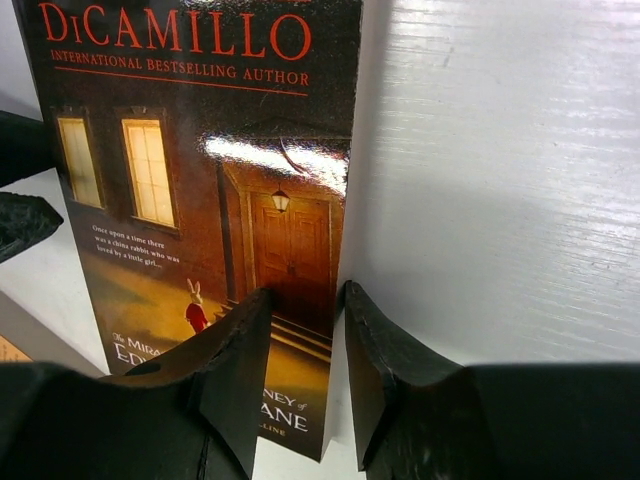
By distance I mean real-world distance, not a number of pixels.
- the point at <239, 106> → the point at <60, 132> length: 3.2 in.
- camera distance difference the point at <152, 306> vs the point at <561, 437>: 5.5 in.
- closer: the point at <60, 132> or the point at <239, 106>: The point at <239, 106>.
- dist the point at <561, 437> to the point at <432, 176>: 3.6 in.
- the point at <509, 238> / the point at <329, 294> distance: 2.3 in.
- depth to the point at <509, 238>: 4.5 in.
